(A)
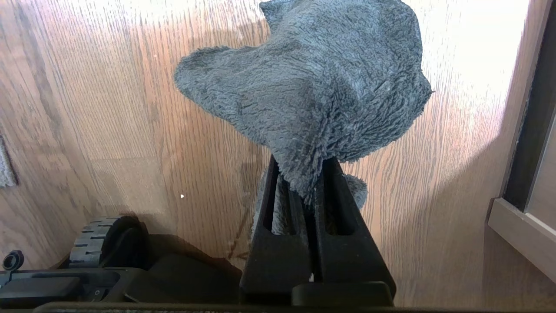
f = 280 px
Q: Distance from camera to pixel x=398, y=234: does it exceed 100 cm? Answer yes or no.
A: No.
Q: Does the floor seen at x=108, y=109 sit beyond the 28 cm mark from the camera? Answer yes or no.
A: Yes.
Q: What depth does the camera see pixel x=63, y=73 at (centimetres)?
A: From the lens, pixel x=63, y=73 is about 45.3 cm away.
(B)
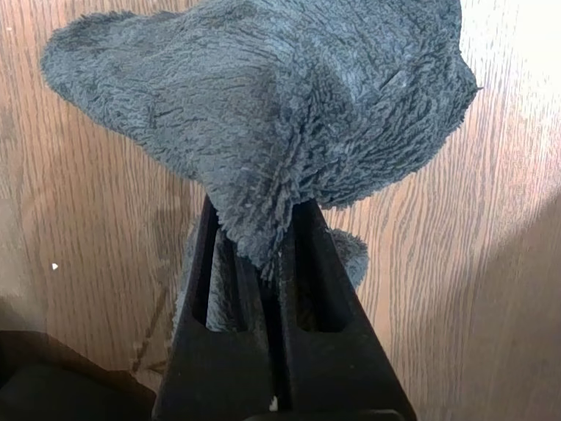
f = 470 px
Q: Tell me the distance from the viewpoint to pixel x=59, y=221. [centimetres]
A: The camera depth at pixel x=59, y=221 is 47.7 cm.
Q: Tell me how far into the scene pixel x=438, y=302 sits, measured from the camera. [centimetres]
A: Relative to the camera, pixel x=438, y=302 sits at a depth of 56.9 cm.
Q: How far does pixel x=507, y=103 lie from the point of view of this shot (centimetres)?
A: Along the camera's viewing axis, pixel x=507, y=103 is 49.3 cm out.
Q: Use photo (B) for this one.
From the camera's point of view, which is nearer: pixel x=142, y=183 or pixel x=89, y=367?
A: Measured from the camera, the closer of pixel x=142, y=183 and pixel x=89, y=367 is pixel x=142, y=183.
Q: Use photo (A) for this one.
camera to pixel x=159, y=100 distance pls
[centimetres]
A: The depth of pixel x=159, y=100 is 46.4 cm.
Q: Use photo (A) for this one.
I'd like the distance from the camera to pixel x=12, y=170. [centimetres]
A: The distance from the camera to pixel x=12, y=170 comes out to 51.5 cm.
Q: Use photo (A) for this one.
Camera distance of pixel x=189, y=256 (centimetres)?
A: The camera is separated from pixel x=189, y=256 by 57.3 cm.
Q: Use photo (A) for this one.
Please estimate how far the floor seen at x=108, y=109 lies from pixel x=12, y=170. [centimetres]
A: The direct distance between the floor seen at x=108, y=109 and pixel x=12, y=170 works out to 23.4 cm.
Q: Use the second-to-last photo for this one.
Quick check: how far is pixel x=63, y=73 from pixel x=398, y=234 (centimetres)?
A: distance from pixel x=63, y=73 to pixel x=398, y=234 is roughly 66.6 cm
